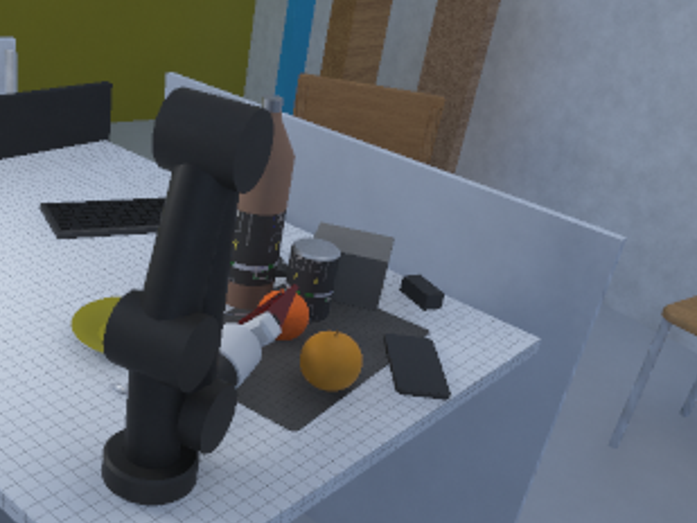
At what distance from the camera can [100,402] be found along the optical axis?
102.0 centimetres

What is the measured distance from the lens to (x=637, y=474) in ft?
8.340

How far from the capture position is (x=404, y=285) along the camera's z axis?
1452 mm

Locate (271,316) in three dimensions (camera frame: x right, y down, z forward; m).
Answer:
(-0.091, 0.065, 1.022)

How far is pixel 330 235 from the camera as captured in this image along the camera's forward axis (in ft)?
4.588

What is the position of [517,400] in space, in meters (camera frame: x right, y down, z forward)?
(0.315, 0.264, 1.673)

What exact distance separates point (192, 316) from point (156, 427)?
12.9cm

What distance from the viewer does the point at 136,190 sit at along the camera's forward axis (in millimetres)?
1669

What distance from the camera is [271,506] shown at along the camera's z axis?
0.913 m

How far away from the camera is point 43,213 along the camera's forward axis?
1.475 meters

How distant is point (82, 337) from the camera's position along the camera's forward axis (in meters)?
1.115

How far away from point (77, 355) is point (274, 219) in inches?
13.56

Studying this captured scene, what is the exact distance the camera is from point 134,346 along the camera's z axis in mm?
810

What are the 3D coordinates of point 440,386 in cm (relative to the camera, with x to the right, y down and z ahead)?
(12.4, 17.1, 119.1)
